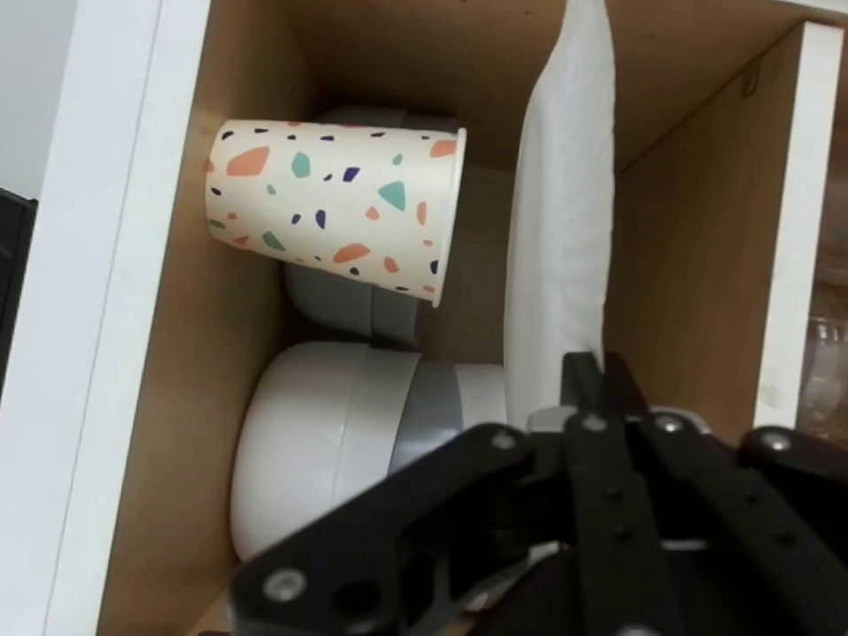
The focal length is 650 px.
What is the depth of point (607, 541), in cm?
8.6
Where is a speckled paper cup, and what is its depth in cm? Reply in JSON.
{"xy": [331, 195], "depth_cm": 28.5}
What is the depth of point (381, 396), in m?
0.43
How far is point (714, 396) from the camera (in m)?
0.32
